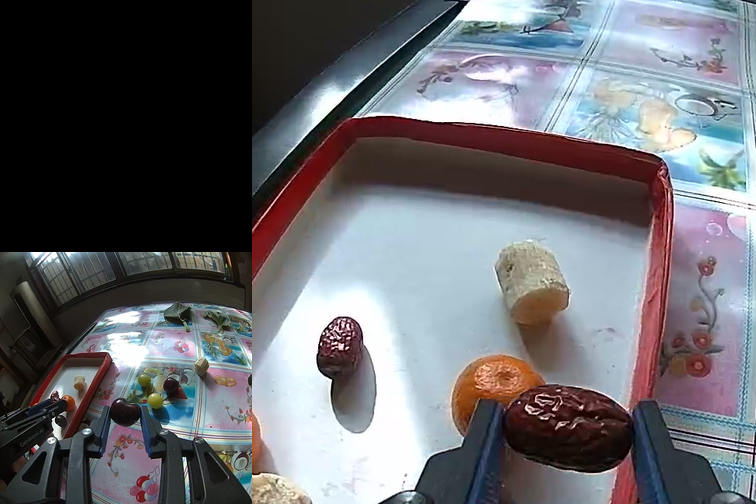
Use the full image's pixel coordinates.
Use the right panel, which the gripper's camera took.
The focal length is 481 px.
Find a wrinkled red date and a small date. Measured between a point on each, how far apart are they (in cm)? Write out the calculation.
Wrinkled red date: at (569, 428), depth ≈ 11.2 cm
Small date: at (339, 345), depth ≈ 18.5 cm
Offset in the image plane ≈ 9.7 cm
Depth offset = 18.5 - 11.2 = 7.3 cm
Straight-line distance = √(offset in the image plane² + depth offset²) = √(9.7² + 7.3²) = 12.1 cm
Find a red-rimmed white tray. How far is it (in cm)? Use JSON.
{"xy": [655, 263], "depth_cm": 22.0}
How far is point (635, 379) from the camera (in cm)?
19.0
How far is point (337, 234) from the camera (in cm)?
24.6
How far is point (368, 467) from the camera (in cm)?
17.2
